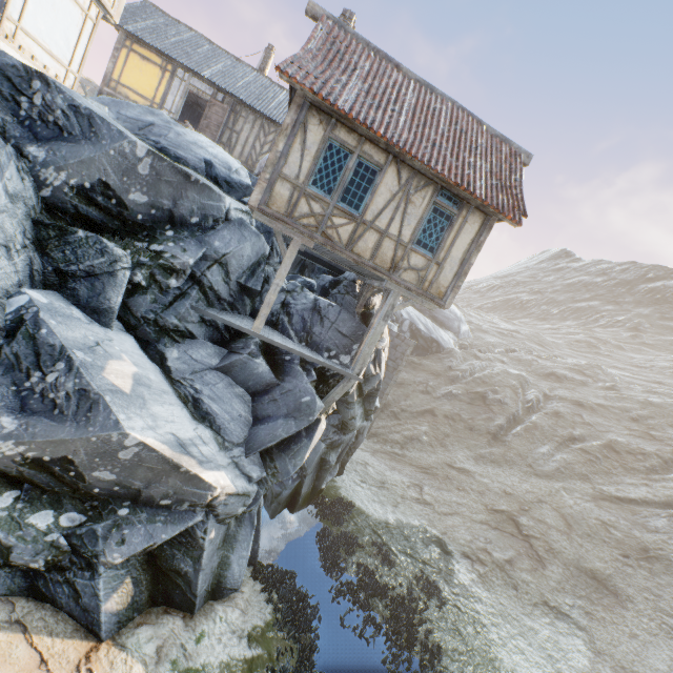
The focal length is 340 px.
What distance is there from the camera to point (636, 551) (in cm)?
1684

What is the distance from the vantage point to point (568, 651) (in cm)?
1198

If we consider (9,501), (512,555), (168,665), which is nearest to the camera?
(9,501)

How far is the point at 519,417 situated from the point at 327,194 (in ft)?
89.1

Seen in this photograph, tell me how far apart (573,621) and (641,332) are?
8172 cm

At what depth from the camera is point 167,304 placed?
8719 millimetres

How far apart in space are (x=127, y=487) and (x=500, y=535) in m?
17.0

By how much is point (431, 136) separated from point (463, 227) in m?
2.71

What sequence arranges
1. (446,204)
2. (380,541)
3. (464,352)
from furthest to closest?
1. (464,352)
2. (380,541)
3. (446,204)

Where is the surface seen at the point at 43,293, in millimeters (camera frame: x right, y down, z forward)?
(-5317, -773, 6109)

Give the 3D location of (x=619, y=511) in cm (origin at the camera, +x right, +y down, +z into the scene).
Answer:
(1634, 1010, 1941)

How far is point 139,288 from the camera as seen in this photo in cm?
816

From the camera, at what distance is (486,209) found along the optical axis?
959 centimetres

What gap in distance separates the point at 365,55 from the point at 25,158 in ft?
29.8

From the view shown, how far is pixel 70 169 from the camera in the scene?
6.51m

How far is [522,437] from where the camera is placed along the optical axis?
25594 millimetres

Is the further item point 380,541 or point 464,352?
point 464,352

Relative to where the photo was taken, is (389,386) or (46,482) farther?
(389,386)

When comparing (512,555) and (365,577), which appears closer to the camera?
(365,577)

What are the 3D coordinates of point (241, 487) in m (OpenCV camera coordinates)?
(-2.40, 3.80, 8.48)

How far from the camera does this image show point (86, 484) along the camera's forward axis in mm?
6391

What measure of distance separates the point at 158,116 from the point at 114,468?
9839 mm

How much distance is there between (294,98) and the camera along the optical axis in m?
8.35
